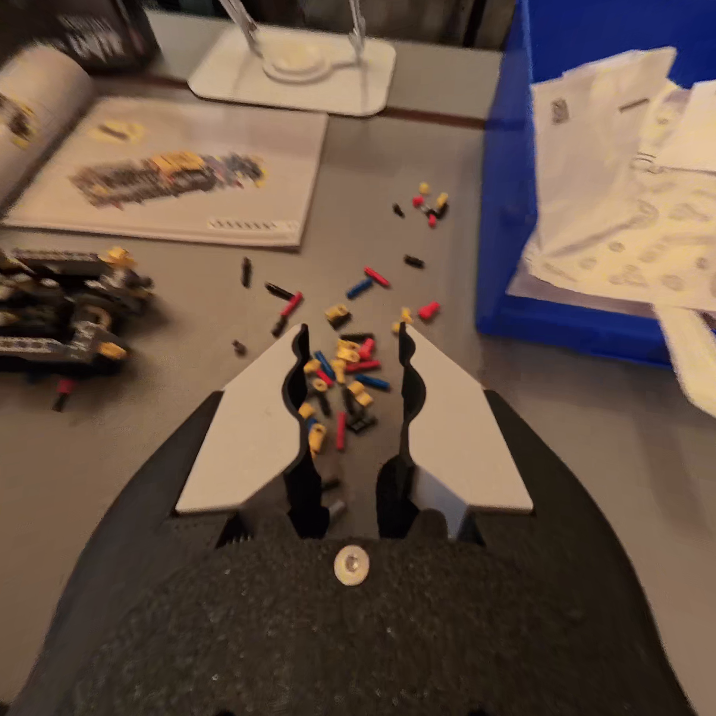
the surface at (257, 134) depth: 313 millimeters.
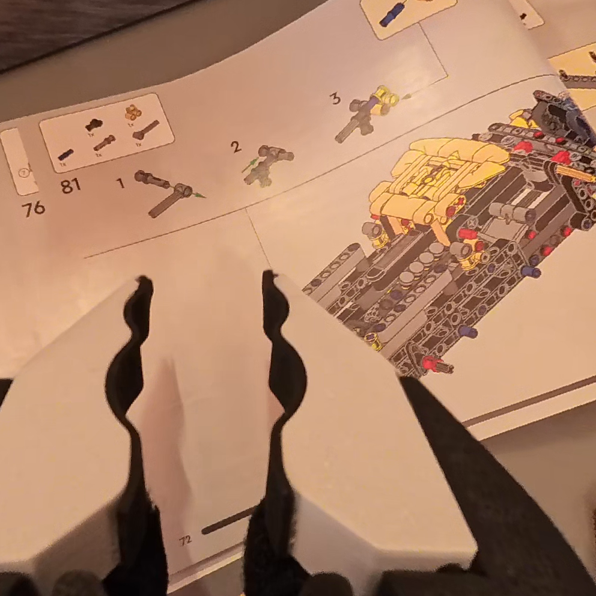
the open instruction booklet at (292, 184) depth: 214 millimeters.
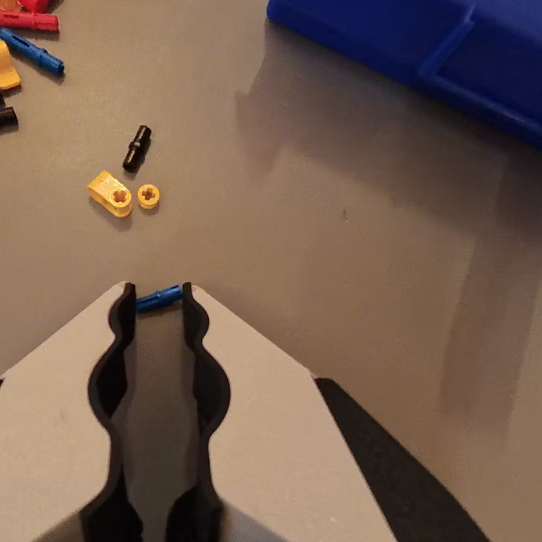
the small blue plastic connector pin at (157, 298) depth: 144 millimeters.
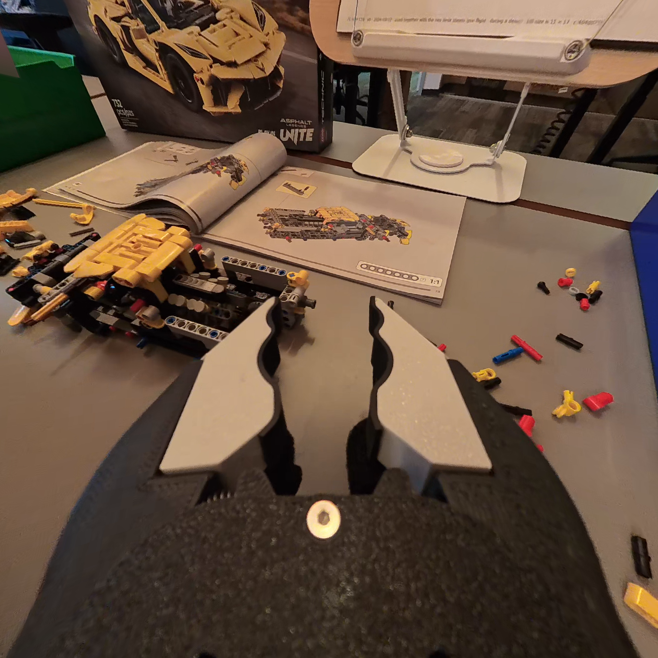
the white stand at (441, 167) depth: 386 millimeters.
